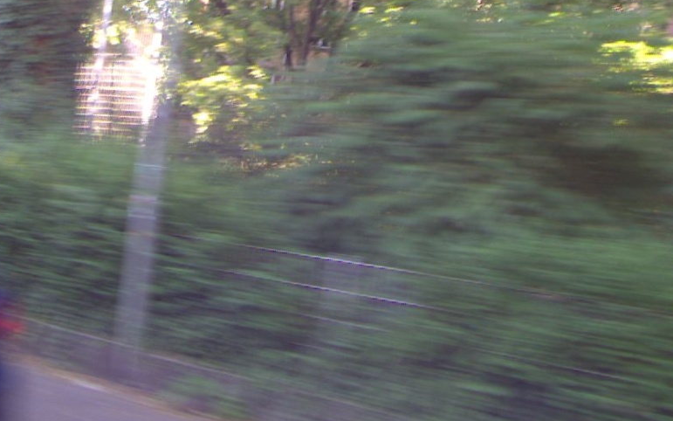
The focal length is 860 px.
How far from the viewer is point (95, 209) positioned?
6.80m

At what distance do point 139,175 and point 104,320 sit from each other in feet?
4.16

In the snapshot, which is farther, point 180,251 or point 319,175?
point 319,175

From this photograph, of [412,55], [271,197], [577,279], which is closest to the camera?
[577,279]

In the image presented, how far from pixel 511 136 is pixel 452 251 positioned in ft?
6.69

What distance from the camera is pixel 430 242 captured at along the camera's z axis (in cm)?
644

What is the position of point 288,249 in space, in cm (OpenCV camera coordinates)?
(-36, 27, 632)

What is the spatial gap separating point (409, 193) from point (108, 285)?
2481 mm

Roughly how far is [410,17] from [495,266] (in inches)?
87.8

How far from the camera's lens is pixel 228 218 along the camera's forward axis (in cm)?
634

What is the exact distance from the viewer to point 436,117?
6.53m

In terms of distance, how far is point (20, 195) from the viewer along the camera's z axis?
7.17 metres

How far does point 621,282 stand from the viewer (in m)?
5.22

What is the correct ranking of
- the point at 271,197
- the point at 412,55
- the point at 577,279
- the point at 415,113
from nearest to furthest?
the point at 577,279 → the point at 415,113 → the point at 412,55 → the point at 271,197

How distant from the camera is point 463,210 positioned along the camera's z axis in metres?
6.17

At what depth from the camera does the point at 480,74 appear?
20.8ft

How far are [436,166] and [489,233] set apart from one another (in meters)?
0.77

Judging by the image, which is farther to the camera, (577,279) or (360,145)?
(360,145)

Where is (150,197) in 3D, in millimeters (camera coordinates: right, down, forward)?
(-1423, -90, 6473)

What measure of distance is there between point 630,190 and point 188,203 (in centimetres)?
329

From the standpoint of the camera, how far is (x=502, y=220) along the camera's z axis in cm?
595

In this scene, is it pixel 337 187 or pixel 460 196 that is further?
pixel 337 187

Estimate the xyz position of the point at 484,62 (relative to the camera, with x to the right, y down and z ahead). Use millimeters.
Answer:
(1093, -1074, 6632)
